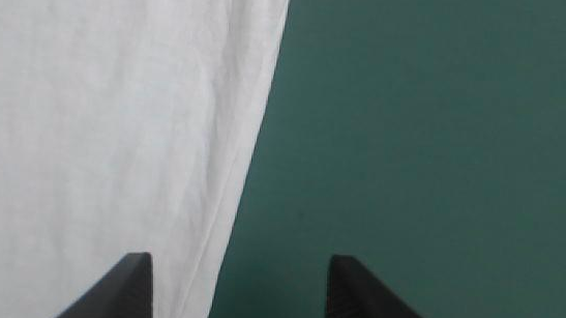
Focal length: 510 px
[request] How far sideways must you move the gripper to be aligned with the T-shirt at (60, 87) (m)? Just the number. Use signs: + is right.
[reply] -0.098
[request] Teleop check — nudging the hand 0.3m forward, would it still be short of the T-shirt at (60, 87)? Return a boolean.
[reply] False
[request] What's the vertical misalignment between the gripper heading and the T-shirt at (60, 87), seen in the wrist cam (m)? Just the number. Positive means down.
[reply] -0.008
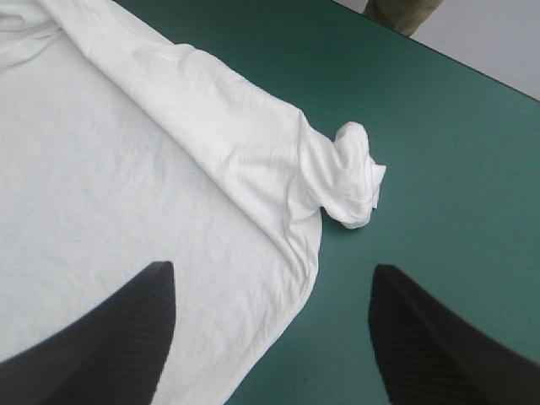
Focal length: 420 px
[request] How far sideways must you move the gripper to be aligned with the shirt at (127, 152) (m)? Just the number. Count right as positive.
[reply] -0.154
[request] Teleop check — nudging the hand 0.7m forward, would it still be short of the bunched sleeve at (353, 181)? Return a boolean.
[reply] False
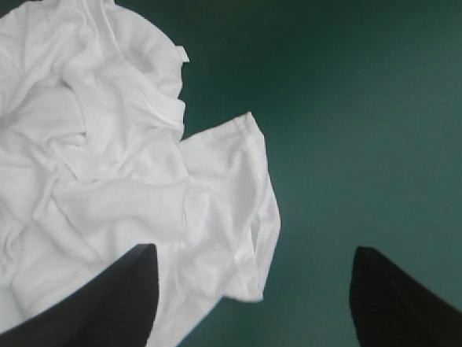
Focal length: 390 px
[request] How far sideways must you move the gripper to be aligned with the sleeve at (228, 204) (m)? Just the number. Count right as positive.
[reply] -0.022
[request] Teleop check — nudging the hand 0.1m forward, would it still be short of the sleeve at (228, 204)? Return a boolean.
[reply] True
